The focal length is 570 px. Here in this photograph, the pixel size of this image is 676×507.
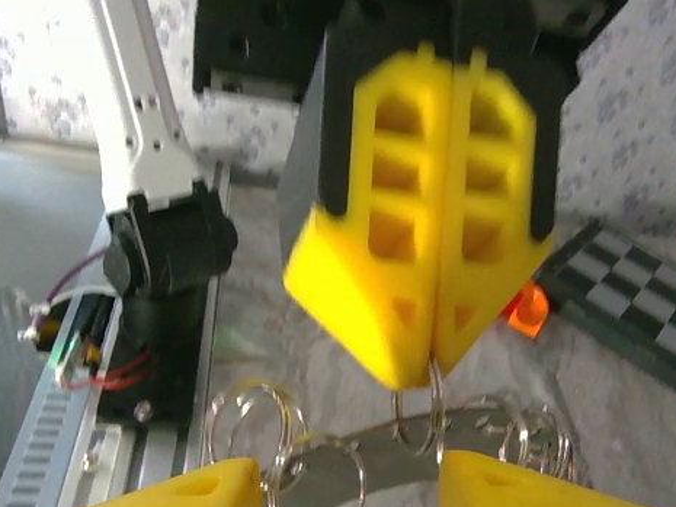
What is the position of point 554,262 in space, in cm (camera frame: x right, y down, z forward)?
(24.8, 1.0, 64.5)

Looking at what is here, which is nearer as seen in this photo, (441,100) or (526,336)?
(441,100)

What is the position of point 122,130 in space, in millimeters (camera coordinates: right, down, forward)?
(-146, -84, 389)

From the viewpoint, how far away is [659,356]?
1.845 ft

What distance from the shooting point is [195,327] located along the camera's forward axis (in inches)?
19.23

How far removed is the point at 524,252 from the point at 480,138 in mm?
24

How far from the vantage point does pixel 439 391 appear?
11.1 centimetres

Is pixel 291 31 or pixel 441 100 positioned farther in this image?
pixel 291 31

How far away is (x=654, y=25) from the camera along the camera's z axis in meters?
0.692

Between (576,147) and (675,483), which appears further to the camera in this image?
(576,147)

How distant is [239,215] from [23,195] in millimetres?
230

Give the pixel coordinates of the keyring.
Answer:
(314, 500)

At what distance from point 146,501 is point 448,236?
6.9 centimetres

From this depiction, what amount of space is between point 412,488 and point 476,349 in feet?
0.587

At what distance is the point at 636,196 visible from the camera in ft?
2.806

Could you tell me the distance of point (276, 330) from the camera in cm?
53.2

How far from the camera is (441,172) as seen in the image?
0.111 metres

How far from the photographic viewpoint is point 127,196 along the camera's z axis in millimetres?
390
